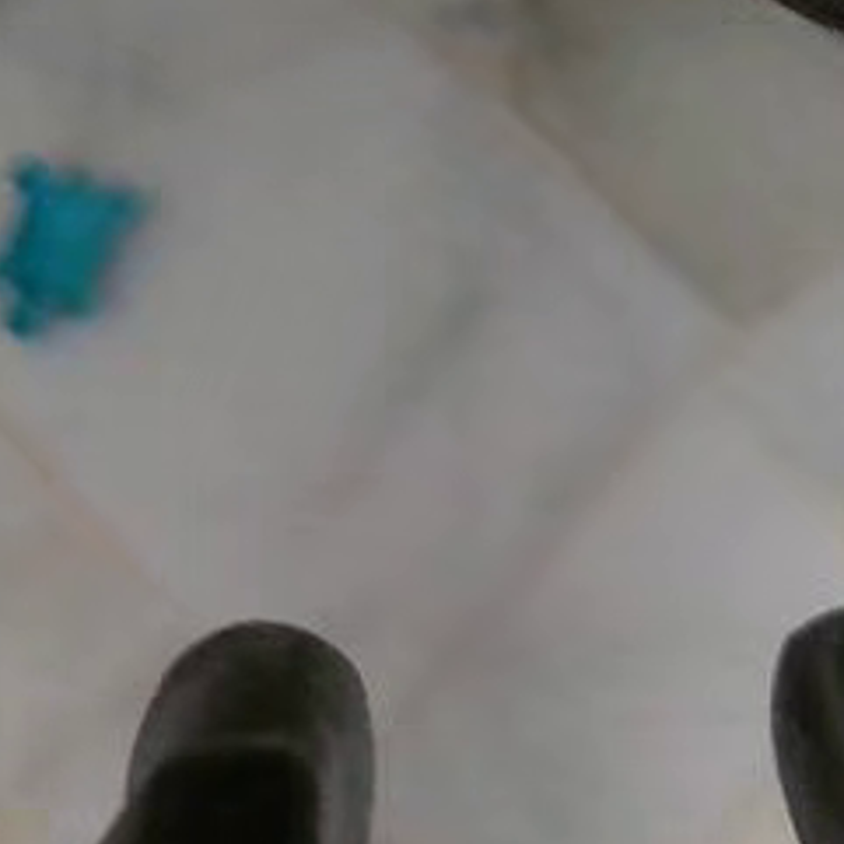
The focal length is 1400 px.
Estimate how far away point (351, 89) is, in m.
0.741
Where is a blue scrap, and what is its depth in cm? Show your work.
Pixel: (71, 229)
Endpoints: (19, 339), (87, 174)
Span in the image = sqrt((87 - 19)^2 + (339 - 174)^2) = 178 px
Actual span: about 9.4 cm
Depth = focal length * actual span / span in the image = 1400 * 9.4 / 178 = 73.9 cm
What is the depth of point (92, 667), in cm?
69.3
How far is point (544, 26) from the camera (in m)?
0.724
